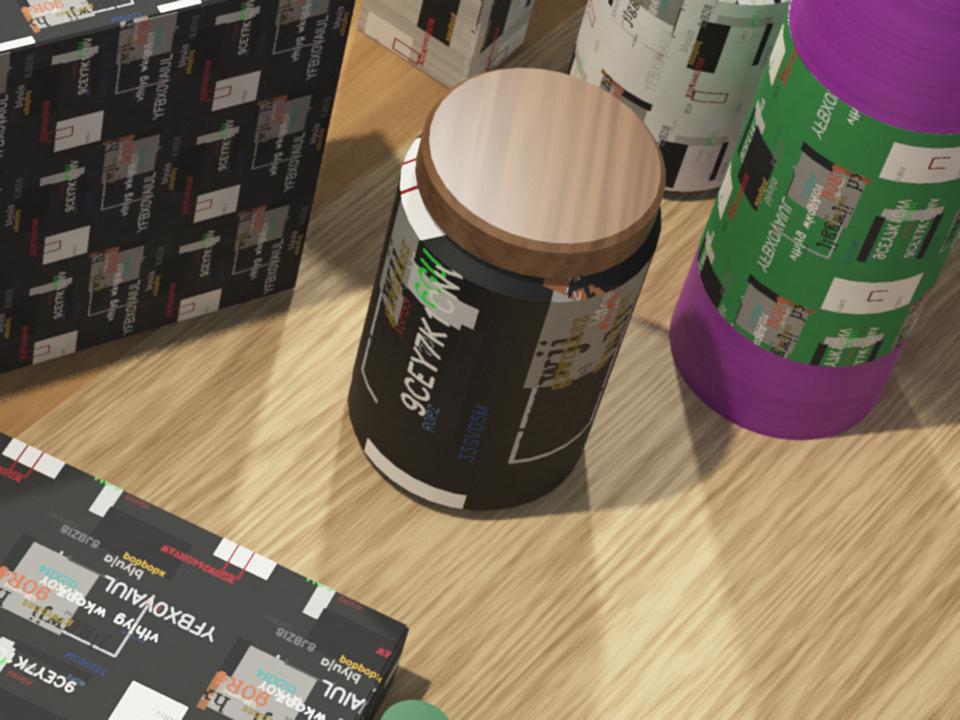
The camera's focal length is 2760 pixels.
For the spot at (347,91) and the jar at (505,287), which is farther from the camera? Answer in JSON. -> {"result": "spot at (347,91)"}
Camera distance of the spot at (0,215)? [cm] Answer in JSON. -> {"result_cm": 81.4}
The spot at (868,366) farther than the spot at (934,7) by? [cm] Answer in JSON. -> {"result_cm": 12.3}
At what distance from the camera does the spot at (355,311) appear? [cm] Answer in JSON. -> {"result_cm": 92.0}
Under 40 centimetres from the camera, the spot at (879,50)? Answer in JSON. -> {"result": false}
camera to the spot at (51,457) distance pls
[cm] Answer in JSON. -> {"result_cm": 82.1}
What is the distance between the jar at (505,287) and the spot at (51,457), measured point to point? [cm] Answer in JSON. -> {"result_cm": 14.7}
